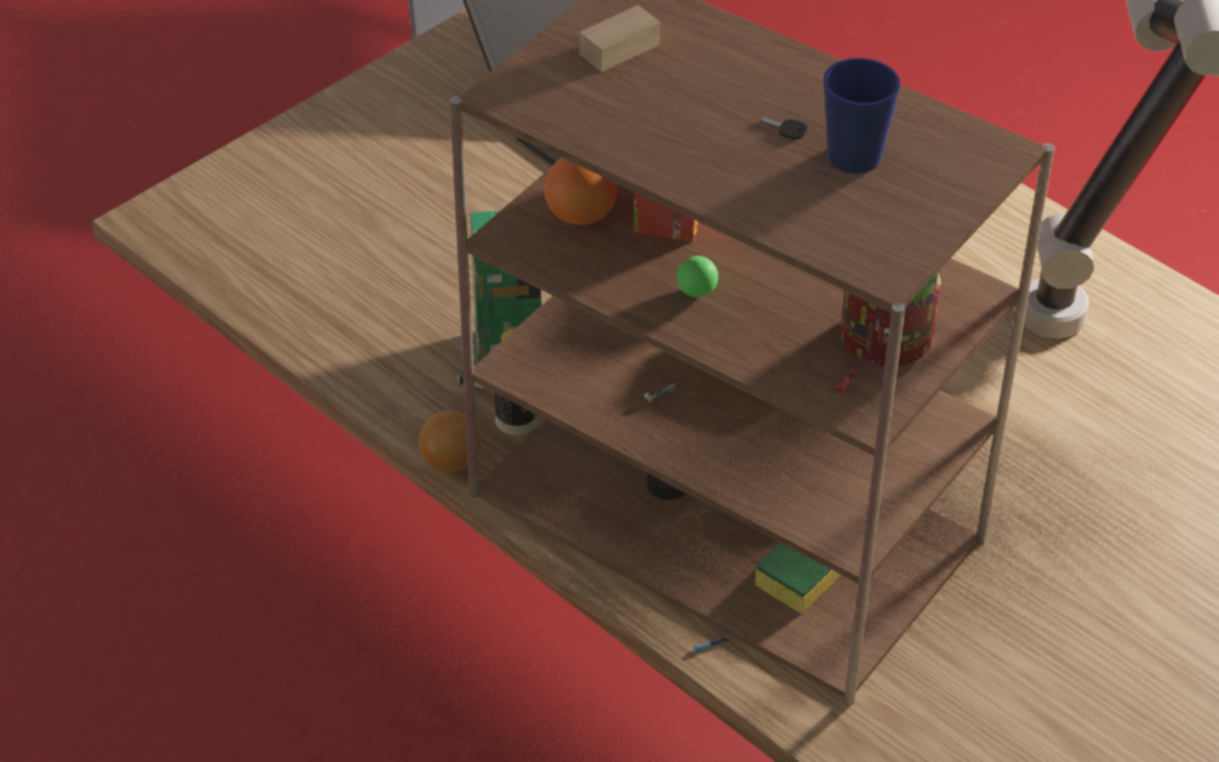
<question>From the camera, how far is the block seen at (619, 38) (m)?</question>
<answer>2.30 m</answer>
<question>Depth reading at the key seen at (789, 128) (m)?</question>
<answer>2.24 m</answer>
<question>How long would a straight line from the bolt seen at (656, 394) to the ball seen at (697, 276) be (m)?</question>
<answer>0.21 m</answer>
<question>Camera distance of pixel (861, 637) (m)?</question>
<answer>2.38 m</answer>
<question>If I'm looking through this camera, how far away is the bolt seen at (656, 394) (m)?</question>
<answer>2.49 m</answer>
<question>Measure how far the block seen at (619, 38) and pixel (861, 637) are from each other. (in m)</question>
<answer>0.64 m</answer>
